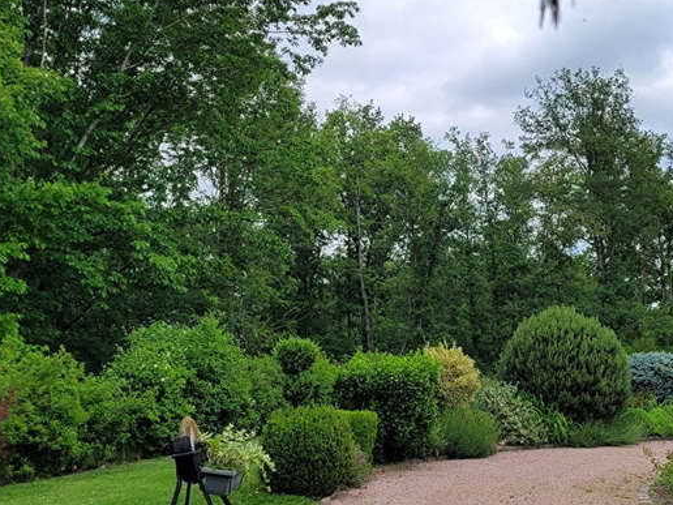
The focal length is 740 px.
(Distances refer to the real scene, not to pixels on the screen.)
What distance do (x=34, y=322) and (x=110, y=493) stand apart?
30.8ft

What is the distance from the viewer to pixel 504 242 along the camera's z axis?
2492cm

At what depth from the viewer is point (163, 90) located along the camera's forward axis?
17219 millimetres

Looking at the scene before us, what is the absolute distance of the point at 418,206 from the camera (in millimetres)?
26269

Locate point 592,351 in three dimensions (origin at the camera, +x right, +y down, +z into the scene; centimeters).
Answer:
(490, 188, 1371)

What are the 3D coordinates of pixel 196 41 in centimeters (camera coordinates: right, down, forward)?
(-302, -468, 1652)

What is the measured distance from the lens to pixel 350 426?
915 cm

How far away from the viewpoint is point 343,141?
26981 millimetres

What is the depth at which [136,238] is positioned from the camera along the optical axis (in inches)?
622

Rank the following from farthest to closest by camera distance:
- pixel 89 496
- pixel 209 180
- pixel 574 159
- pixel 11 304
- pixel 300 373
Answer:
pixel 574 159 → pixel 209 180 → pixel 11 304 → pixel 300 373 → pixel 89 496

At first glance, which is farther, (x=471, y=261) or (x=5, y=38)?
(x=471, y=261)

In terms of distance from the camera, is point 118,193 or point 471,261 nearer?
point 118,193

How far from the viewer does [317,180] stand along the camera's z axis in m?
20.7

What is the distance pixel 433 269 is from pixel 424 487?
17.3 metres

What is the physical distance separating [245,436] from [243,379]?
4640 mm

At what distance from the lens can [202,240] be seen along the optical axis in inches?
762

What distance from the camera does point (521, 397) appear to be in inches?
553

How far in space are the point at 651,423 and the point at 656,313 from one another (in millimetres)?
12422

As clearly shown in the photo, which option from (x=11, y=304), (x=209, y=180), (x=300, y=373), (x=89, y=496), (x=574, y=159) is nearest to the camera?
(x=89, y=496)

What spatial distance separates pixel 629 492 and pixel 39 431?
7.32 m

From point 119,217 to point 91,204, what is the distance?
63 cm

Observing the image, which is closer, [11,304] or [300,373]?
[300,373]

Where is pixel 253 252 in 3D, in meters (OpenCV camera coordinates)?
(-2.18, -0.04, 20.83)
